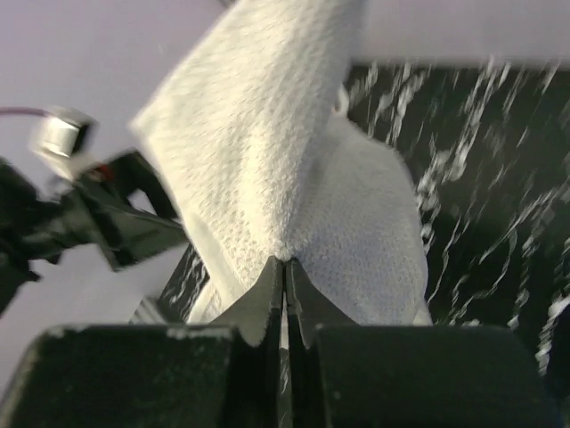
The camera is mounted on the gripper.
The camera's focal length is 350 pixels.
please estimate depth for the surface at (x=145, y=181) 423 mm.
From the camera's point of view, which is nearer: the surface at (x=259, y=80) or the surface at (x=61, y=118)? The surface at (x=259, y=80).
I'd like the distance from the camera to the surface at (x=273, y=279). 112 mm.
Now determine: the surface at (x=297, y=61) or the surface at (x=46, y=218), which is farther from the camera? The surface at (x=46, y=218).
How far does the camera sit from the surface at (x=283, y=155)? 154 mm.
